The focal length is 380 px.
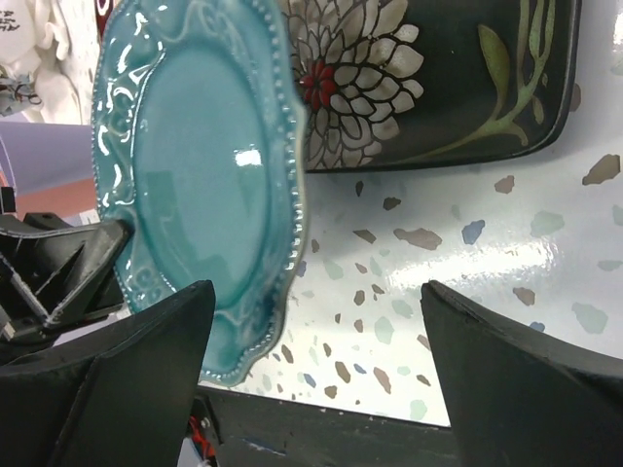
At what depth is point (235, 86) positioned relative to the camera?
160 millimetres

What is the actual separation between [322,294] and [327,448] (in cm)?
15.3

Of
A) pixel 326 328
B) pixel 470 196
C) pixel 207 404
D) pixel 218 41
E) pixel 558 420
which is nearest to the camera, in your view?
pixel 558 420

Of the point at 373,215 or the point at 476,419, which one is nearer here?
the point at 476,419

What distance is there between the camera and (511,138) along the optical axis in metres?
0.146

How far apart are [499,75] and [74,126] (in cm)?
50.7

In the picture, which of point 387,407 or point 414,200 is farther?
point 387,407

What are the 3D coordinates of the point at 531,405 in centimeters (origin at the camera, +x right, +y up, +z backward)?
(4.0, -3.1, -7.0)

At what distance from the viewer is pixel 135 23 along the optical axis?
7.62 inches

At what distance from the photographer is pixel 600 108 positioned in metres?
0.147

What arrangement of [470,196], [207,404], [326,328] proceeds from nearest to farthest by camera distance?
1. [470,196]
2. [326,328]
3. [207,404]

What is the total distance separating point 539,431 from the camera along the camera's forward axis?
6.8 centimetres

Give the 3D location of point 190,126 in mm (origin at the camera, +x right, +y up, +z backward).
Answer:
(-65, 57, -193)

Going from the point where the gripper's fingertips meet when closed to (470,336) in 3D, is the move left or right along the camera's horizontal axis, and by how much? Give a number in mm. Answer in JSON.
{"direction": "right", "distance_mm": 41}

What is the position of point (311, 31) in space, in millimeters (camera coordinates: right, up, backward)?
(-5, 123, -225)

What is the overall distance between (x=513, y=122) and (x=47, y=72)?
0.707m

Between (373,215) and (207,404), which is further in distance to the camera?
(207,404)

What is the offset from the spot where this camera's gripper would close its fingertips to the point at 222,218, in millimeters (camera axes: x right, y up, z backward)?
(-45, 28, -34)

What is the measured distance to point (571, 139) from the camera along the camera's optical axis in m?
0.156

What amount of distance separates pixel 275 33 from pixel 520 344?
11.3 centimetres

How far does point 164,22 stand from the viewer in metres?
0.182

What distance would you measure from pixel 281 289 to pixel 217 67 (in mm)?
103

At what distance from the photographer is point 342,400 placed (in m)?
0.316

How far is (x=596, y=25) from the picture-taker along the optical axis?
0.464ft

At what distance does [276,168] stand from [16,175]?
0.441 m

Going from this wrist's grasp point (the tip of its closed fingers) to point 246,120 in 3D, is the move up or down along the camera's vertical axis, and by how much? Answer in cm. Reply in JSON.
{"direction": "up", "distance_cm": 6.7}

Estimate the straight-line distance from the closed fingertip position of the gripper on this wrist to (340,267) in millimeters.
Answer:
126
